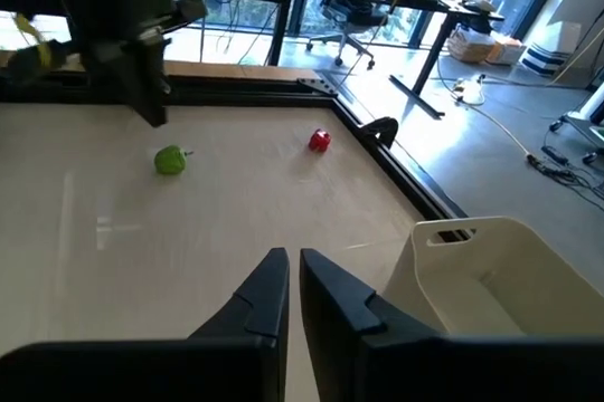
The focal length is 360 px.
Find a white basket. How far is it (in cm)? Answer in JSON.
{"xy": [488, 285], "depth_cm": 37.4}
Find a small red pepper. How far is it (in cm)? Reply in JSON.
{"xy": [319, 143], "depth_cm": 52.4}
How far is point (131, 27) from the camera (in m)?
0.296
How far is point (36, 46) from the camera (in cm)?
26.9
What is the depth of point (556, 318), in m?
0.314
